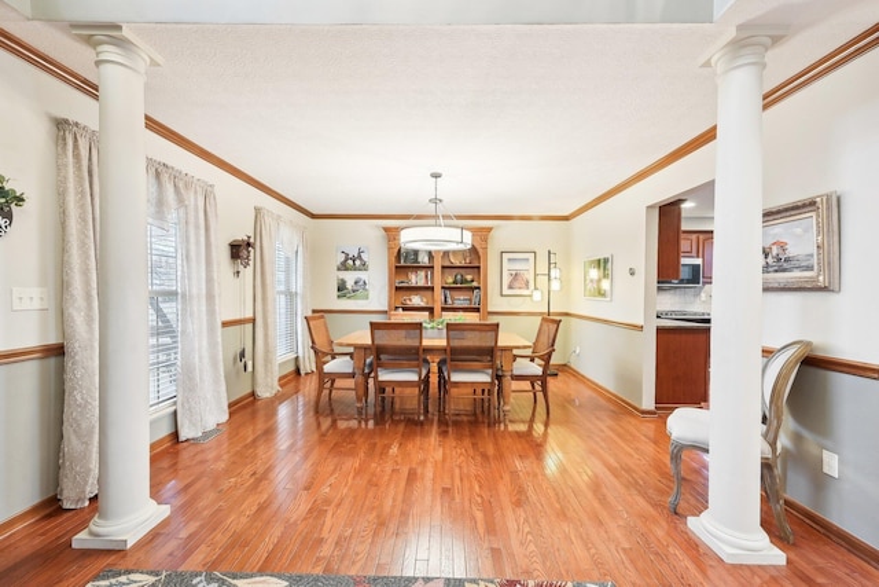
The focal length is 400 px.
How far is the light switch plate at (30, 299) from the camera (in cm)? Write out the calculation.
Opposite edges: (11, 299), (48, 299)
True size ≈ 19.0 cm
Size in pixels = 48 - 11 = 37 px
Depth = focal length × true size / size in pixels = 400 × 19.0 / 37 = 205.4 cm
